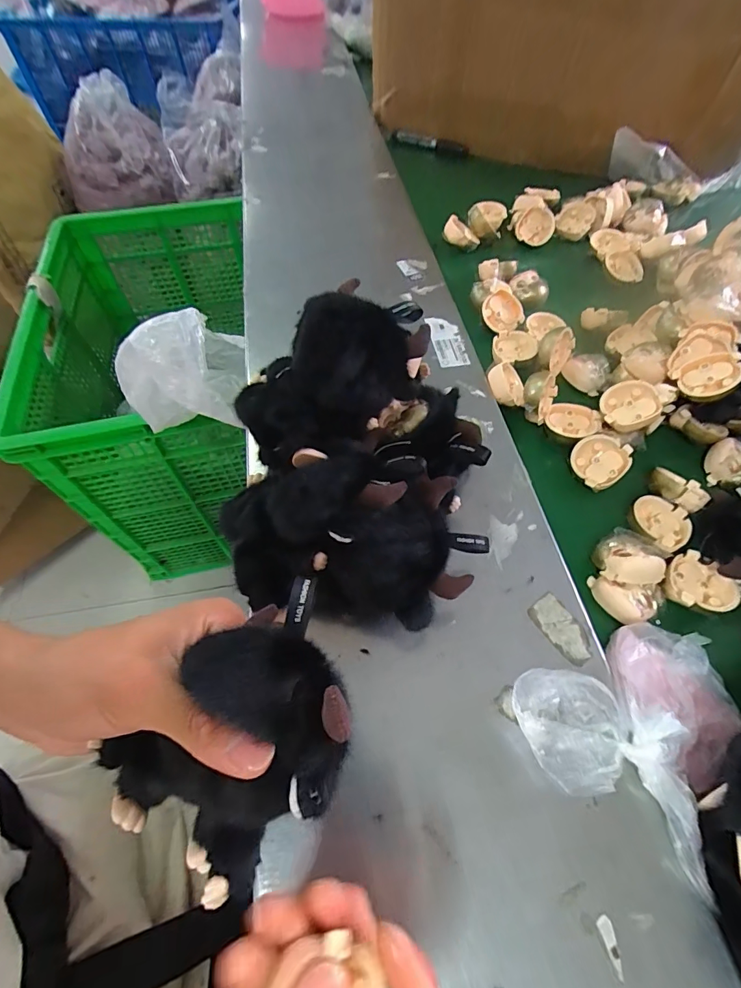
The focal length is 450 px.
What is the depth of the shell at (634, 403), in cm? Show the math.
Opposite edges: (598, 406), (663, 406)
True size ≈ 6.0 cm
Size in pixels = 663 - 598 = 65 px
Depth = focal length × true size / size in pixels = 450 × 6.0 / 65 = 41.5 cm
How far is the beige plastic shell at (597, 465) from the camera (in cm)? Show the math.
Opposite edges: (620, 438), (579, 480)
True size ≈ 5.3 cm
Size in pixels = √((620 - 579)² + (480 - 438)²) = 59 px
Depth = focal length × true size / size in pixels = 450 × 5.3 / 59 = 40.4 cm
